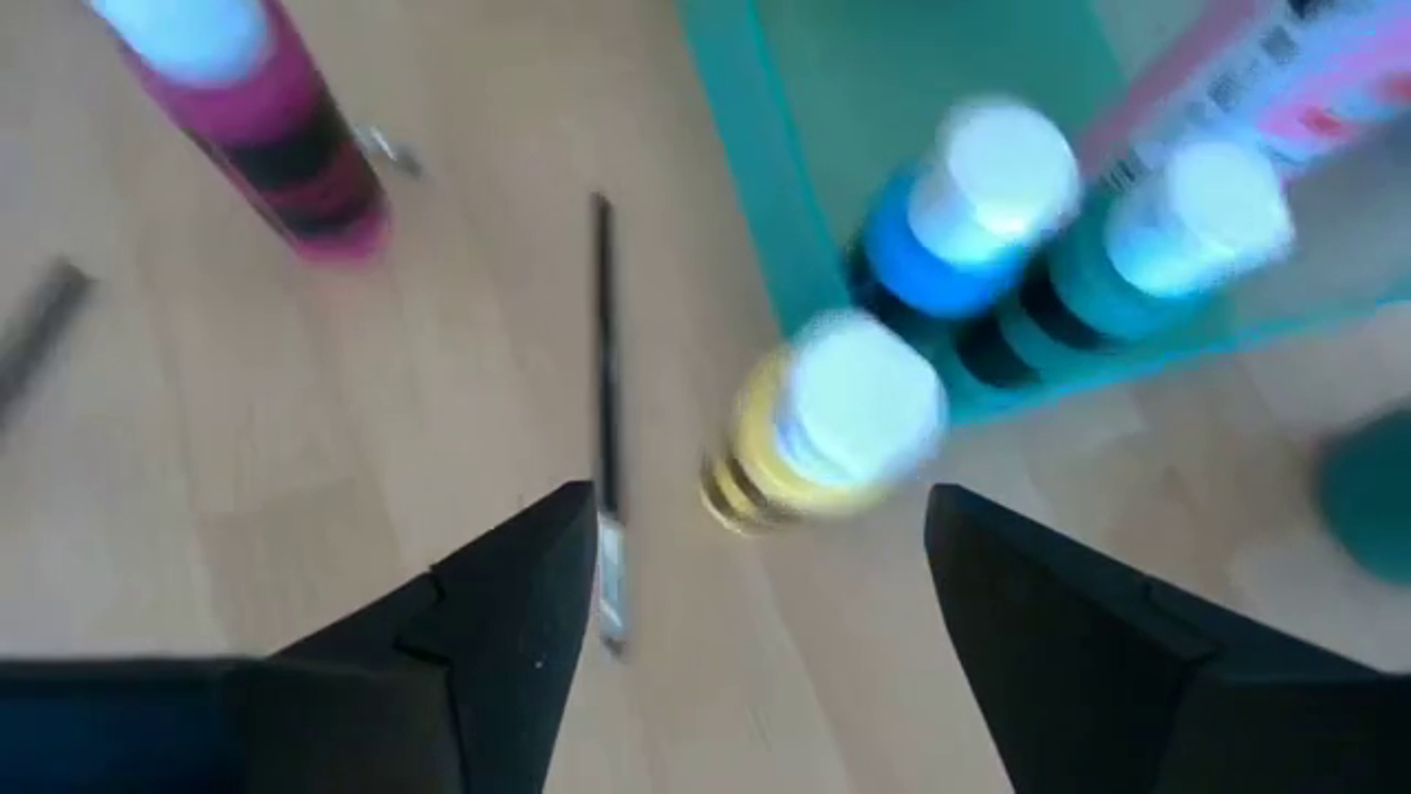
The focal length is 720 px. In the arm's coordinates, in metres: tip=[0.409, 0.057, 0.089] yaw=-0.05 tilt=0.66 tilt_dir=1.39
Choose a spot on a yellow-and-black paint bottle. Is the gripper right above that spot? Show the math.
Yellow-and-black paint bottle: at (832, 437)
Where the gripper would land: (701, 556)
Offset right in the picture ≈ 0.011 m
Offset up in the picture ≈ 0.013 m
Picture right, in the arm's axes = (cos(yaw), sin(yaw)) = (cos(-0.05), sin(-0.05)) = (0.999, -0.050)
Picture up, in the arm's axes = (-sin(yaw), cos(yaw)) = (0.050, 0.999)
Move = offset right × picture right + offset up × picture up = 0.011 × (0.999, -0.050) + 0.013 × (0.050, 0.999) = (0.012, 0.012) m
New position = tip + move = (0.409, 0.057) + (0.012, 0.012) = (0.421, 0.069) m
Length of the move = √(0.012² + 0.012²) = 0.017 m
Lined up (within 0.02 m)? 0.017 < 0.02, so yes
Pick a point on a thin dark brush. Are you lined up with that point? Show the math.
Thin dark brush: at (605, 387)
Where the gripper would land: (701, 556)
Offset right in the picture ≈ -0.030 m
Offset up in the picture ≈ 0.050 m
Picture right, in the arm's axes = (cos(yaw), sin(yaw)) = (cos(-0.05), sin(-0.05)) = (0.999, -0.050)
Picture up, in the arm's axes = (-sin(yaw), cos(yaw)) = (0.050, 0.999)
Move = offset right × picture right + offset up × picture up = -0.030 × (0.999, -0.050) + 0.050 × (0.050, 0.999) = (-0.027, 0.051) m
New position = tip + move = (0.409, 0.057) + (-0.027, 0.051) = (0.382, 0.108) m
Length of the move = √((-0.027)² + 0.051²) = 0.058 m
Lined up (within 0.02 m)? 0.058 ≥ 0.02, so no
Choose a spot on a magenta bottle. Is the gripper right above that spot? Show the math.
Magenta bottle: at (263, 111)
Where the gripper would land: (701, 556)
Offset right in the picture ≈ -0.104 m
Offset up in the picture ≈ 0.089 m
Picture right, in the arm's axes = (cos(yaw), sin(yaw)) = (cos(-0.05), sin(-0.05)) = (0.999, -0.050)
Picture up, in the arm's axes = (-sin(yaw), cos(yaw)) = (0.050, 0.999)
Move = offset right × picture right + offset up × picture up = -0.104 × (0.999, -0.050) + 0.089 × (0.050, 0.999) = (-0.099, 0.094) m
New position = tip + move = (0.409, 0.057) + (-0.099, 0.094) = (0.310, 0.151) m
Length of the move = √((-0.099)² + 0.094²) = 0.137 m
Lined up (within 0.02 m)? 0.137 ≥ 0.02, so no
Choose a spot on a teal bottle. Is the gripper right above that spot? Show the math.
Teal bottle: at (1147, 250)
Where the gripper would land: (701, 556)
Offset right in the picture ≈ 0.085 m
Offset up in the picture ≈ 0.058 m
Picture right, in the arm's axes = (cos(yaw), sin(yaw)) = (cos(-0.05), sin(-0.05)) = (0.999, -0.050)
Picture up, in the arm's axes = (-sin(yaw), cos(yaw)) = (0.050, 0.999)
Move = offset right × picture right + offset up × picture up = 0.085 × (0.999, -0.050) + 0.058 × (0.050, 0.999) = (0.088, 0.054) m
New position = tip + move = (0.409, 0.057) + (0.088, 0.054) = (0.497, 0.111) m
Length of the move = √(0.088² + 0.054²) = 0.103 m
Lined up (within 0.02 m)? 0.103 ≥ 0.02, so no
